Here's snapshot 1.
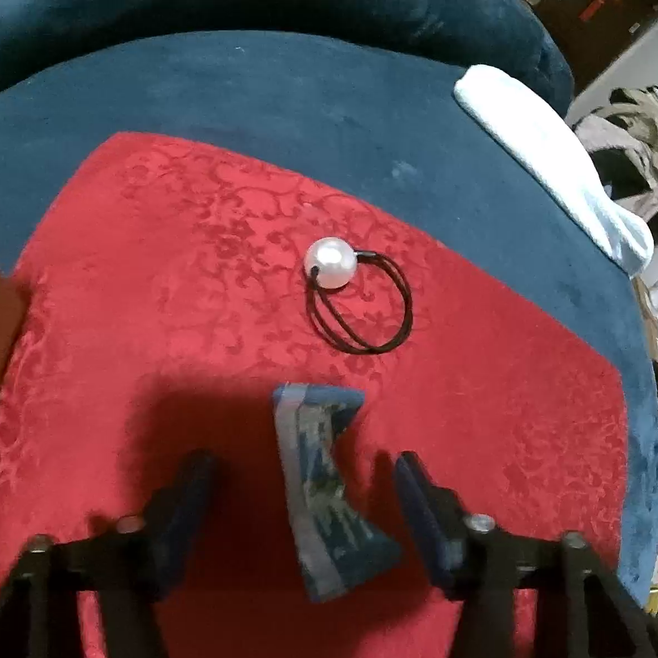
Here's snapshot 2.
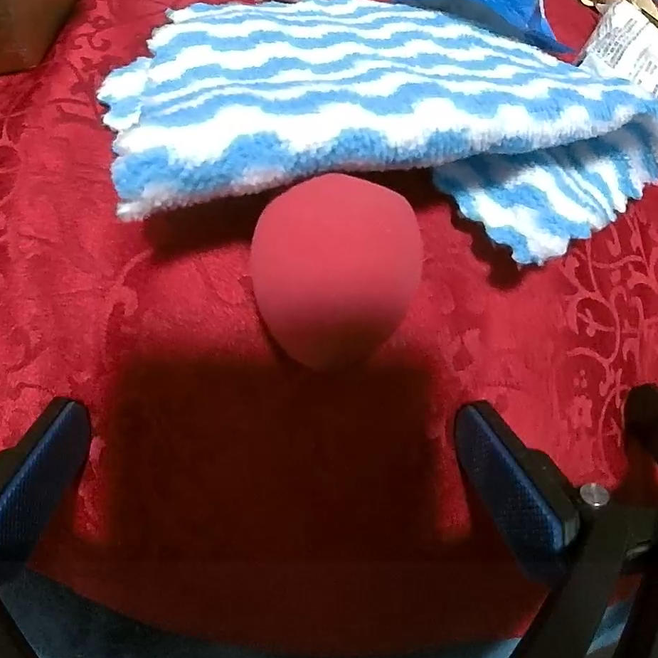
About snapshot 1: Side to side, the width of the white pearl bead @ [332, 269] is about 0.024 metres.
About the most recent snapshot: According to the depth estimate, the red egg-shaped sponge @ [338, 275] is 0.083 metres from the camera.
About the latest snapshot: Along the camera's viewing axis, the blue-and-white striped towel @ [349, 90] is 0.089 metres out.
